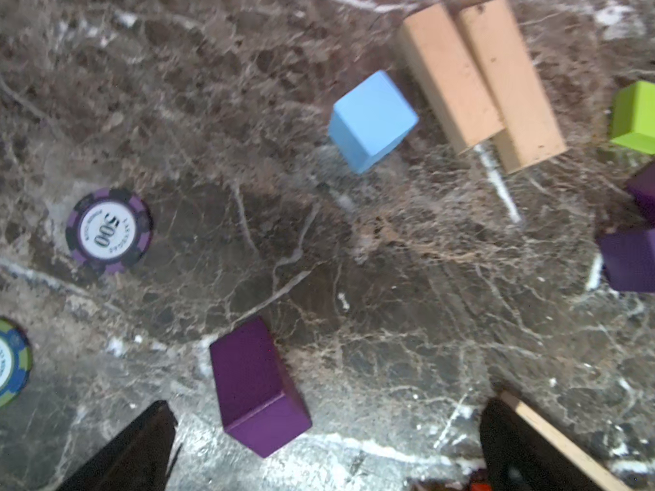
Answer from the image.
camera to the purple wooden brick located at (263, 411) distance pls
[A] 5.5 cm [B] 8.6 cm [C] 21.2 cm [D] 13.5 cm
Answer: [D]
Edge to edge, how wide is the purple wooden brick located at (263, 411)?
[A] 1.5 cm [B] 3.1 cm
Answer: [B]
